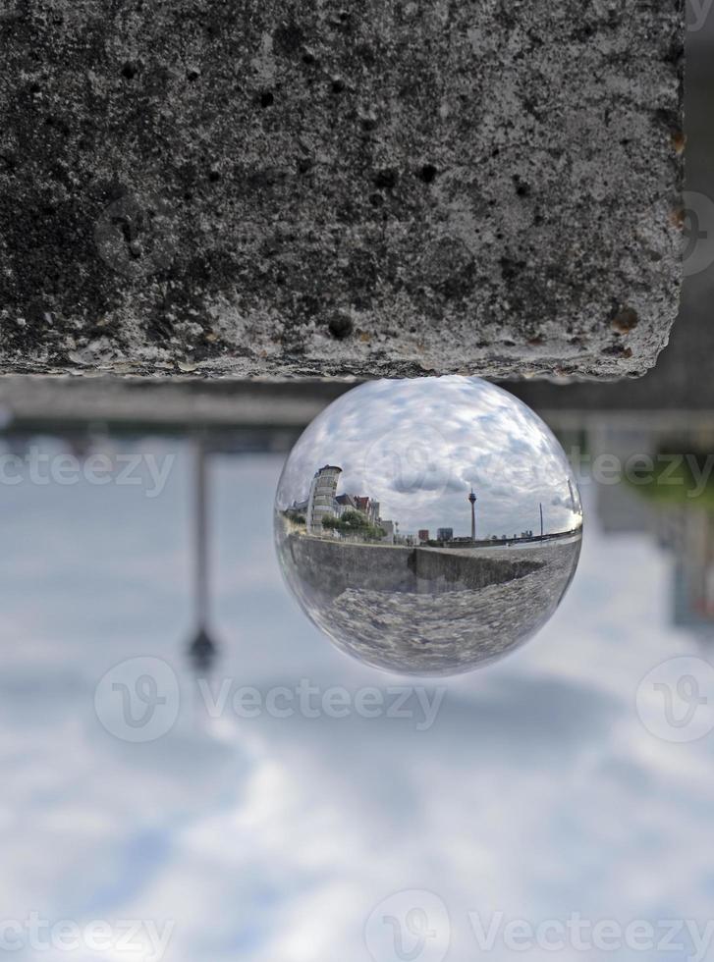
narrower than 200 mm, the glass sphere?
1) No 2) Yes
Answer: 2
